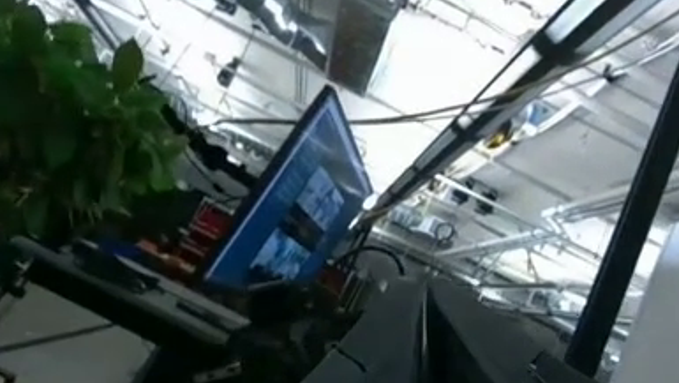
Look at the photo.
the surface at (432, 240) distance from viewpoint (feet):
18
depth difference (the surface at (671, 52) farther than the surface at (341, 214)) (feet):
5
which farther the surface at (286, 75) vs the surface at (325, 260):
surface at (286, 75)
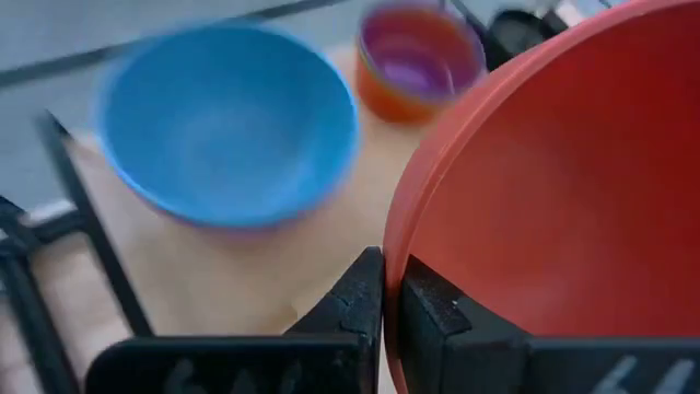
the surface at (188, 231) distance from viewpoint (feet):
1
which farther the surface at (278, 352) vs the surface at (512, 259):
surface at (512, 259)
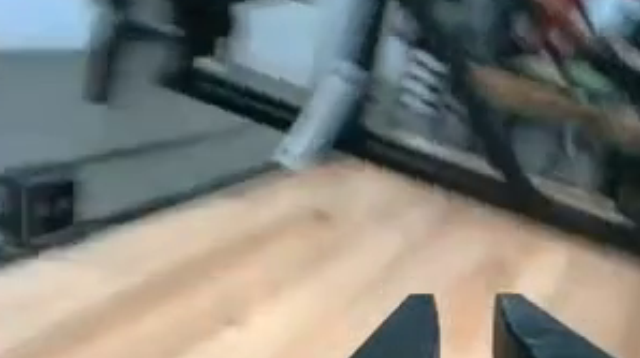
the surface at (608, 341) distance from viewpoint (feet):
2
which farther the surface at (565, 352) vs the surface at (452, 292):
surface at (452, 292)
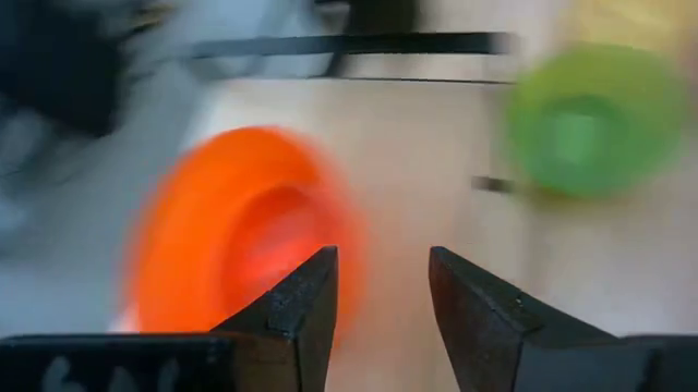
the surface at (132, 158) distance from viewpoint (feet):
6
which farther the surface at (4, 196) vs the surface at (620, 41):
surface at (4, 196)
